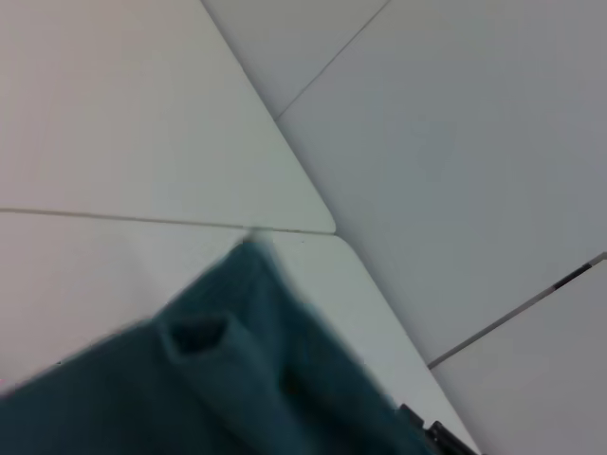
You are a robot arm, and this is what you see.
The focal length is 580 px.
Pixel x=37, y=118 or pixel x=505, y=331: which one is nearer the camera?

pixel x=37, y=118

Determine whether pixel x=349, y=287 is positioned farther from the camera than pixel x=381, y=388. Write 1 for yes and 0 for no.

1

What's the range from the camera to pixel x=299, y=251 (centimetres)? Just the number.

62.0

How far does pixel x=145, y=94 lie from the point of view of this shot (centimetres)? Just the number.

59.6

What's the 3D distance pixel x=299, y=251 to pixel x=381, y=388 (centimetres)? Just the number.

16.3

Pixel x=37, y=118 to pixel x=145, y=94, how far (centimetres)? Just the number.

16.4

Give an estimate of the distance between pixel x=349, y=287 and pixel x=505, y=331. Use centimetres. Just the number.

17.6

